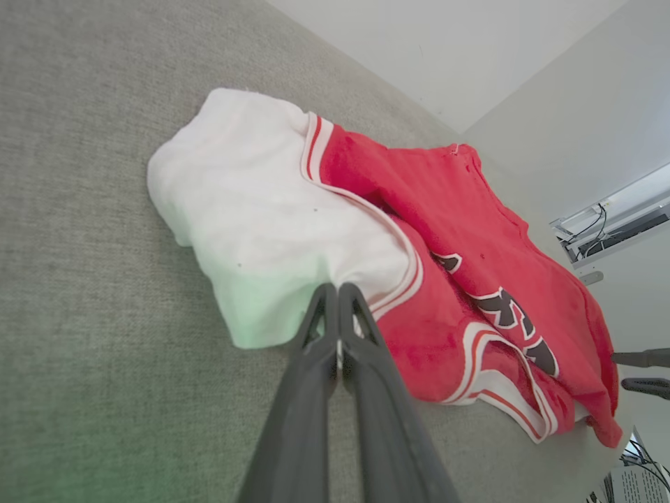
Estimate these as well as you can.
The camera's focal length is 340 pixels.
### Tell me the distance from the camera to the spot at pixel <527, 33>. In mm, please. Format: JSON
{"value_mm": 575}

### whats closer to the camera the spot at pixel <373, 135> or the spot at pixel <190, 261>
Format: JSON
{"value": "spot at pixel <190, 261>"}

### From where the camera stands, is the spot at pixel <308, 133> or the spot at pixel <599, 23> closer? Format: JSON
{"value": "spot at pixel <308, 133>"}

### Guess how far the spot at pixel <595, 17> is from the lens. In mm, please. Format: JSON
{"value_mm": 577}

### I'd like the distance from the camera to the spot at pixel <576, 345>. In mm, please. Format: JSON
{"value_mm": 305}

